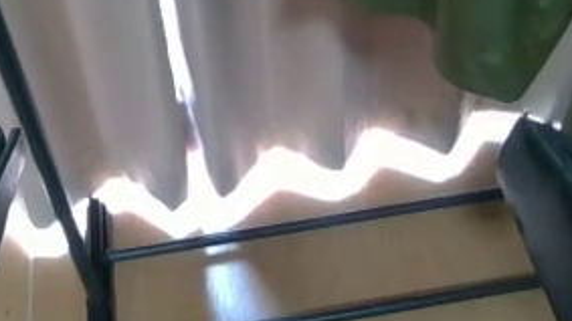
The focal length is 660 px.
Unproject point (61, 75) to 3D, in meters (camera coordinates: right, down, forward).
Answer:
(-0.311, -0.118, 0.898)

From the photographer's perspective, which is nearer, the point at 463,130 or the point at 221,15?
the point at 221,15

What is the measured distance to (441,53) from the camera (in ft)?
2.28

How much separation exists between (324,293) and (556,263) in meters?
0.84

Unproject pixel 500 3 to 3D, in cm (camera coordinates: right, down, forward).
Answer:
(18.9, -14.2, 62.6)

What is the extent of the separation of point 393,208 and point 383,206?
0.051 feet

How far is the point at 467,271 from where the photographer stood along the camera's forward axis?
99.0 centimetres

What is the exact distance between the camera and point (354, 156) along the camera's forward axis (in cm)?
109.3

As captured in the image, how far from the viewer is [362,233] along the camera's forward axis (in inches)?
40.72

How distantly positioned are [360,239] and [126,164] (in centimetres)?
37.9

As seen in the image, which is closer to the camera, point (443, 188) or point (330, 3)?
point (330, 3)

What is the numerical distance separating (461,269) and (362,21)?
15.25 inches

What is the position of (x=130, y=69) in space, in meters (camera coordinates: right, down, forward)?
(-0.208, -0.122, 0.875)

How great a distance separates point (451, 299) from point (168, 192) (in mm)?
444

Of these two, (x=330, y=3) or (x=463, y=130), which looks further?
(x=463, y=130)

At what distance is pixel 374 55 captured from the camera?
93.5cm

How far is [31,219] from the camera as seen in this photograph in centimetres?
102.0

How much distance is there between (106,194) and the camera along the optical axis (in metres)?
1.07

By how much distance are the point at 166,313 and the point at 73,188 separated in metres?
0.26

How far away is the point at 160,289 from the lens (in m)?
0.97

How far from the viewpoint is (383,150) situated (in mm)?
1105
